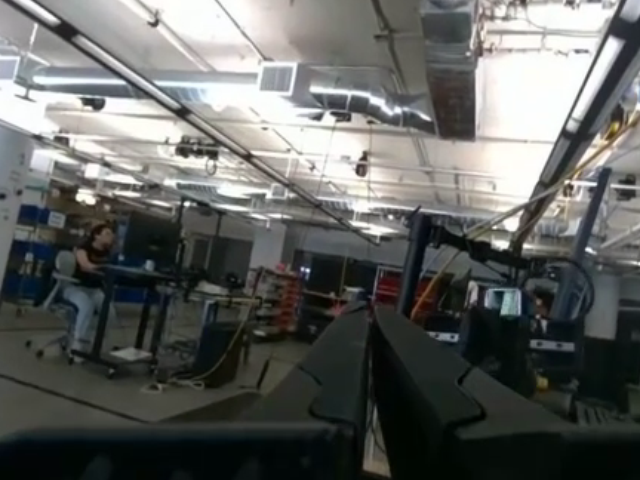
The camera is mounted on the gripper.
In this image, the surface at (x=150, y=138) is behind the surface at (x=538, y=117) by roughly 5.0 ft.
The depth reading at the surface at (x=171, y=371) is 12.7 ft.
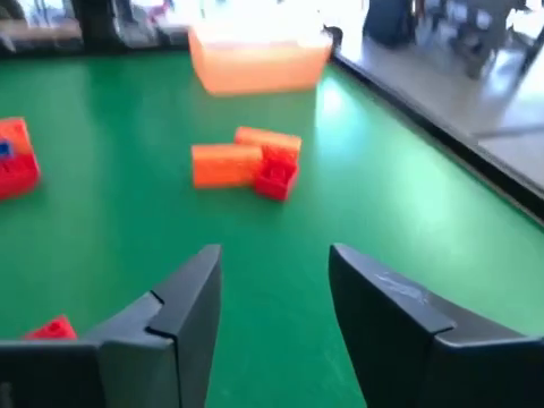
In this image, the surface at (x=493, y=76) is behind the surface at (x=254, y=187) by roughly 9.3 ft.
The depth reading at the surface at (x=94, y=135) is 1.3 ft.
